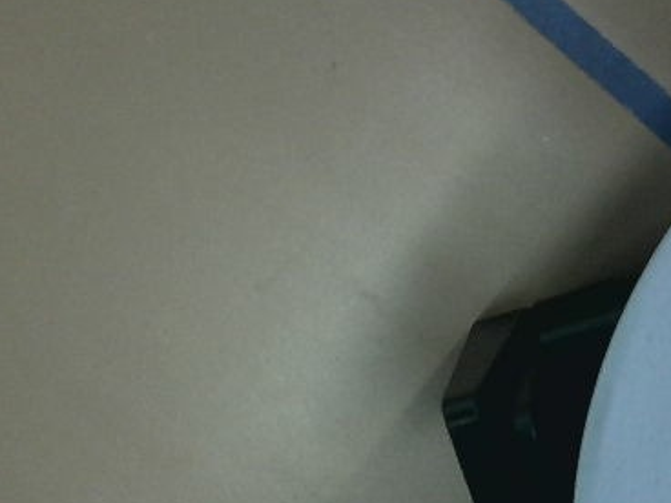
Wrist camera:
Q: camera to point <227, 436> distance pls
A: 0.257 m
Q: Quick one: depth of point <174, 336>?
A: 0.256 m
Q: what depth is point <112, 152> at
A: 0.252 m
Q: From the camera, how far is point <119, 245>?
A: 0.256 m
Q: depth of point <263, 84>
A: 0.238 m
Q: Now find how far point <174, 336> is from point <199, 26>.
A: 0.088 m
Q: Would you say point <651, 26> sits under 0.3 m away from the camera? (yes/no)
A: yes
